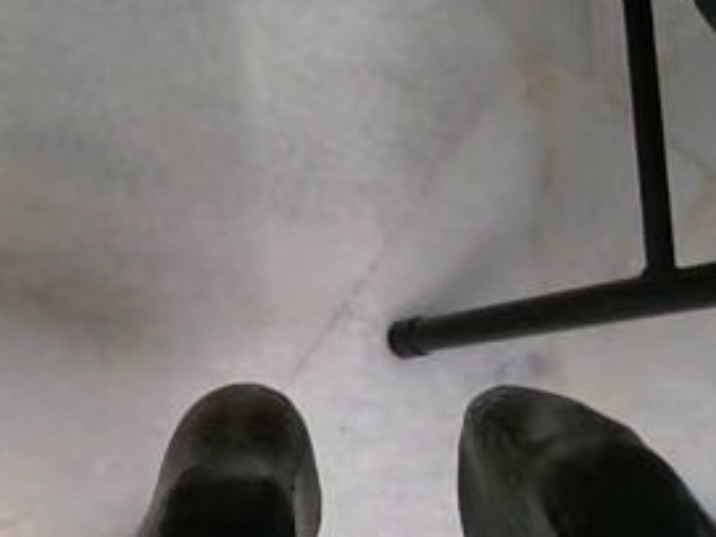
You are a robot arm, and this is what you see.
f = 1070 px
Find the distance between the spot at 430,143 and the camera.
Around 68.9 cm.

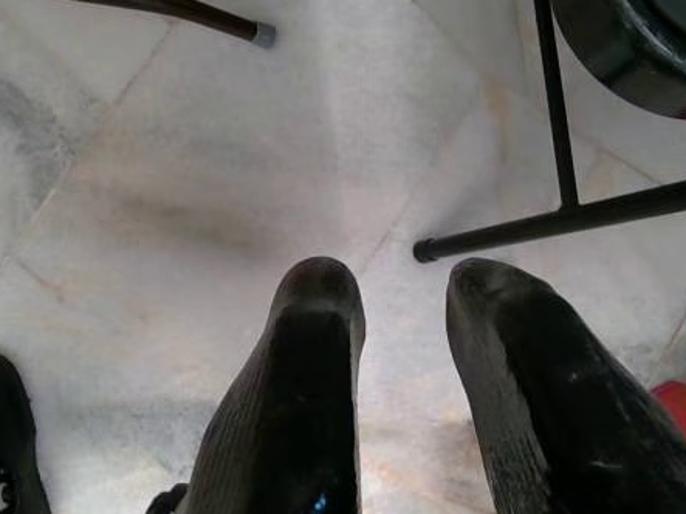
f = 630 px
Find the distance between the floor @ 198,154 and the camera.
Around 66.7 cm.

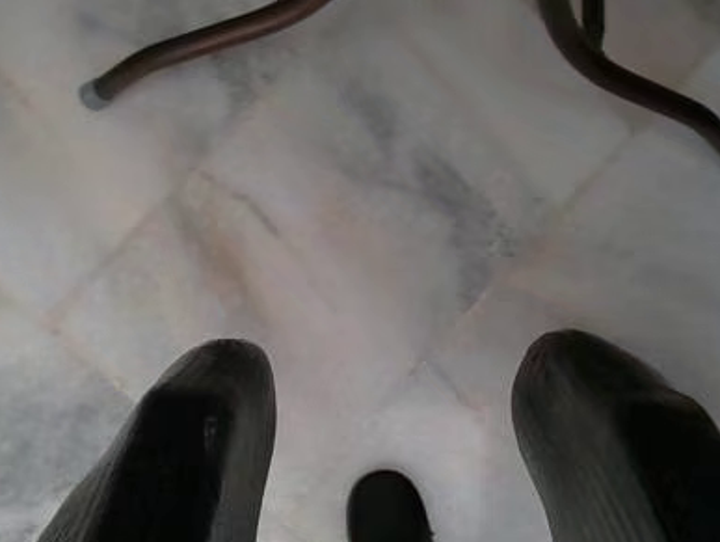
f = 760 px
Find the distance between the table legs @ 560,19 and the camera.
Around 55.1 cm.

